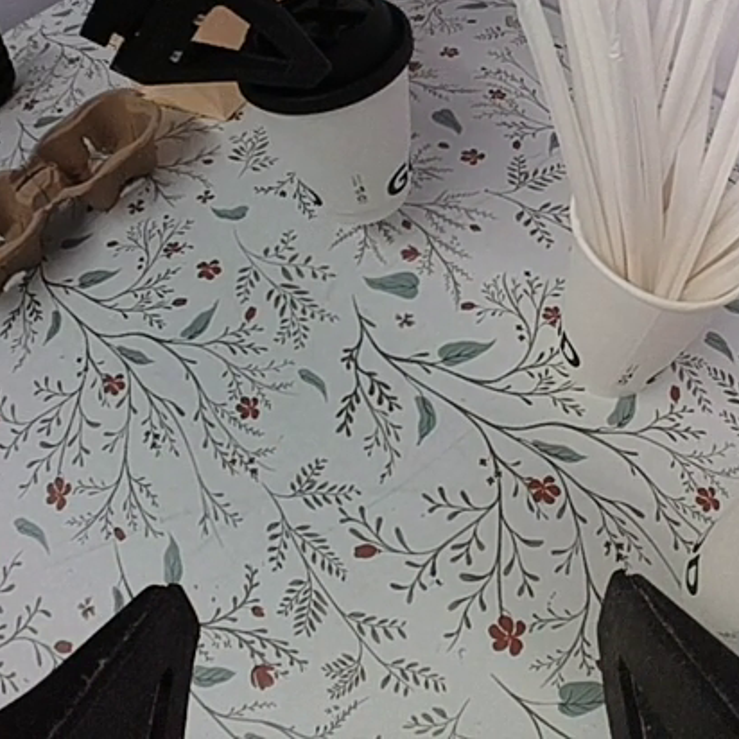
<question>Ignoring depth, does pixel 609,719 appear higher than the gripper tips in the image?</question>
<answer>No.</answer>
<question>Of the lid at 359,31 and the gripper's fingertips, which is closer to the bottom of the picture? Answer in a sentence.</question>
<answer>The gripper's fingertips are closer to the bottom edge than the lid at 359,31.</answer>
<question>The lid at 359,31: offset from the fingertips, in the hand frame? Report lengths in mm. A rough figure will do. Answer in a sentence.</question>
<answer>That's 12 mm to the left, 89 mm up and 230 mm forward.</answer>
